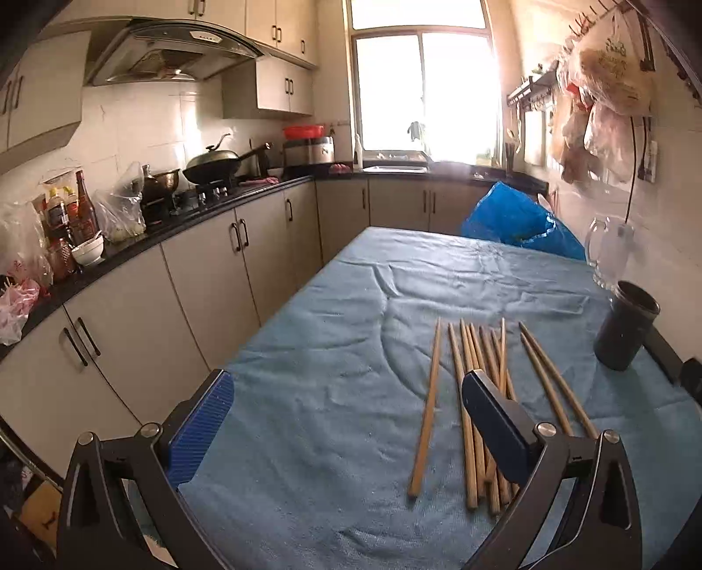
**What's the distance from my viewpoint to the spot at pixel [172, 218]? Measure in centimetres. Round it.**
Roughly 82 centimetres.

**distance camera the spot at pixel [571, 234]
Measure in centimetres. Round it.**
66 centimetres from the camera.

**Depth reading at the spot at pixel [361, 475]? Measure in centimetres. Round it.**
18 centimetres from the camera.

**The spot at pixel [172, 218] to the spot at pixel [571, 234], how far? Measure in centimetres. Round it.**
The distance is about 141 centimetres.

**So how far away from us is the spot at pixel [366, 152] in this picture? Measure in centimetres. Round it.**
Roughly 202 centimetres from the viewpoint.

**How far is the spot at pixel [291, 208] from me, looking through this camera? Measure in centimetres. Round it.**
The spot at pixel [291, 208] sits about 142 centimetres away.

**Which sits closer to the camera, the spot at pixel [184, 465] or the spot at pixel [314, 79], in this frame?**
Going with the spot at pixel [184, 465].

